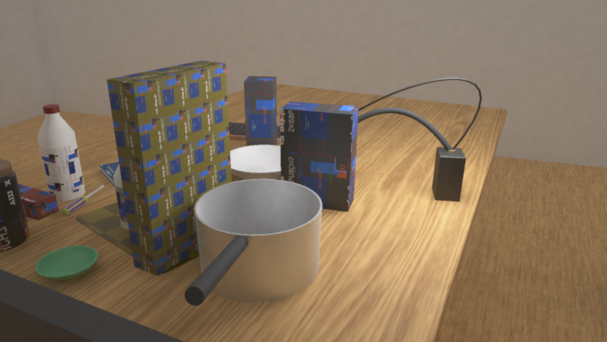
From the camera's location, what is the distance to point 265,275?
2.230 ft

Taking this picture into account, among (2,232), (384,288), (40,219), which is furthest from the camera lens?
(40,219)

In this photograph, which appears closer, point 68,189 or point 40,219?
point 40,219

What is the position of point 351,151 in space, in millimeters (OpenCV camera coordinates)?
(93, -38, 922)

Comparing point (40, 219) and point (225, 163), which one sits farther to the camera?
point (40, 219)

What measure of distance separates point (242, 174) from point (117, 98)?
434 mm

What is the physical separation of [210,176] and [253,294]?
0.232 metres

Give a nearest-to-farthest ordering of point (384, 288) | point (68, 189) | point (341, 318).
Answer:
point (341, 318) < point (384, 288) < point (68, 189)

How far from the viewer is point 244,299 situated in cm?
69.7

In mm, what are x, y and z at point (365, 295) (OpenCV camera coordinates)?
(94, 189, 716)

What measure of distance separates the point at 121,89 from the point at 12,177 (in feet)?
1.030

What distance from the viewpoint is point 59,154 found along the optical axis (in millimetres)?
971

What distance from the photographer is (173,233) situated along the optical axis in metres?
0.765

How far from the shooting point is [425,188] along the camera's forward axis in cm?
108.4

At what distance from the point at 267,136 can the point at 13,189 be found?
0.599 metres

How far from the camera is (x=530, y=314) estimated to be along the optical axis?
2.040 m

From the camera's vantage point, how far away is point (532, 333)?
6.333 feet

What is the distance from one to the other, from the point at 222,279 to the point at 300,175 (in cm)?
33.3

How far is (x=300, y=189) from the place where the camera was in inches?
32.01

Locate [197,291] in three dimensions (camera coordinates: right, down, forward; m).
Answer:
(-0.111, 0.125, 0.493)

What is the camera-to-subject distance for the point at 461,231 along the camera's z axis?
901mm

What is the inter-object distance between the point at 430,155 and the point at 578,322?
1273 mm

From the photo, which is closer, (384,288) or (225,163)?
(384,288)
